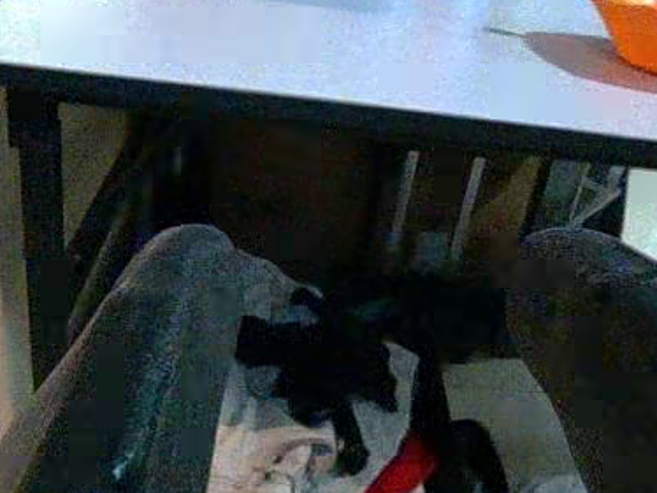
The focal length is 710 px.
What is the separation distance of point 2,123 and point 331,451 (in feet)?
1.473

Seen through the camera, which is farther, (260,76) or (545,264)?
(260,76)

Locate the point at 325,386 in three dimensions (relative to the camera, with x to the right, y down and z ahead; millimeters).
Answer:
(-3, 158, 819)

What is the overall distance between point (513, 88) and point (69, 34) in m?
0.313

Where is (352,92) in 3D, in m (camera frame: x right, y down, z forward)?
(0.015, -0.100, 0.450)

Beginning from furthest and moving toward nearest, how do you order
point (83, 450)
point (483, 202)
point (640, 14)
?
1. point (483, 202)
2. point (640, 14)
3. point (83, 450)

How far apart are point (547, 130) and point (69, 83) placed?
0.977 ft

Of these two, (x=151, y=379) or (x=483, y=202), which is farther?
(x=483, y=202)

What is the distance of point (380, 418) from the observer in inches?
32.48

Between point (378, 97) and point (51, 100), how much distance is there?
0.214 meters

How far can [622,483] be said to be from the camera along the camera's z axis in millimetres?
78

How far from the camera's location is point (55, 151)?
477 millimetres

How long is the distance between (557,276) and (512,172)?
3.729ft

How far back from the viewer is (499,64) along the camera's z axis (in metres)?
0.552

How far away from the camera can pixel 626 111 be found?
1.620 feet

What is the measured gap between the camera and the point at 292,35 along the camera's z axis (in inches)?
21.36

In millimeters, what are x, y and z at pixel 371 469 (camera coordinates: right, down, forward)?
(46, 236, 774)

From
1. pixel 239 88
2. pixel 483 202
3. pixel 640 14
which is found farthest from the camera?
pixel 483 202

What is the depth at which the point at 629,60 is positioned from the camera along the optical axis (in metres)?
0.611

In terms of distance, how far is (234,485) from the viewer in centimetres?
70.9

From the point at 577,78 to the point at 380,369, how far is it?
44.2 cm

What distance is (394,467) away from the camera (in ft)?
2.592

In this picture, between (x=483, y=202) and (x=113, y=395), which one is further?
(x=483, y=202)
